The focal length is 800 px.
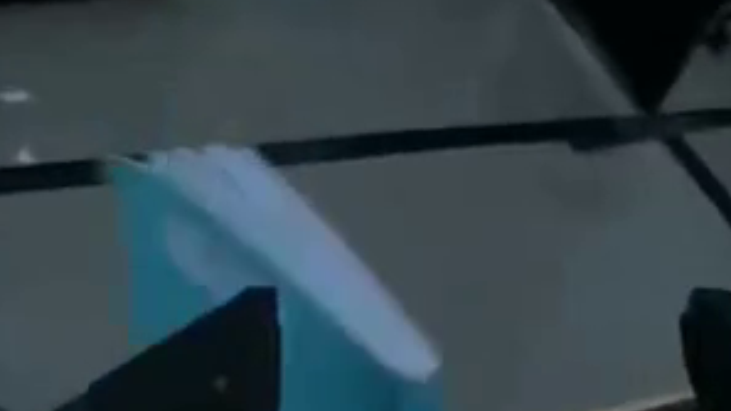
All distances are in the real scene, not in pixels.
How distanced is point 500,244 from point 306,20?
2.753 feet

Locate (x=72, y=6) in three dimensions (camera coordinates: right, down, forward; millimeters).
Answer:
(-708, -485, 1955)

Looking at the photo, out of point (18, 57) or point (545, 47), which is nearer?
point (18, 57)

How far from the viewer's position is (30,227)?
4.837 feet

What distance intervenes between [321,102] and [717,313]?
1814mm

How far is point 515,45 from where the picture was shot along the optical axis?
2206 millimetres

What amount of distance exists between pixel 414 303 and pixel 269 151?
18.69 inches

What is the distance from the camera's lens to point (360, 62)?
2025 mm

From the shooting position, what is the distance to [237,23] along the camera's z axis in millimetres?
2042

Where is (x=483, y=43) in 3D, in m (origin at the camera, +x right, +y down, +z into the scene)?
(0.330, -0.452, 2.190)

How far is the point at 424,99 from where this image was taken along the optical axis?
196.8cm

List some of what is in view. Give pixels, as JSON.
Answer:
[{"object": "book", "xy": [294, 313]}]

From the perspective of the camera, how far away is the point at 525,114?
2.00m

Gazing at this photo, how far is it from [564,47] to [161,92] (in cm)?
113.2

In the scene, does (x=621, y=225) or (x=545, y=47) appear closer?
(x=621, y=225)

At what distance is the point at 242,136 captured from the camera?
175.1 centimetres

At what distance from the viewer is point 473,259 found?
64.19 inches
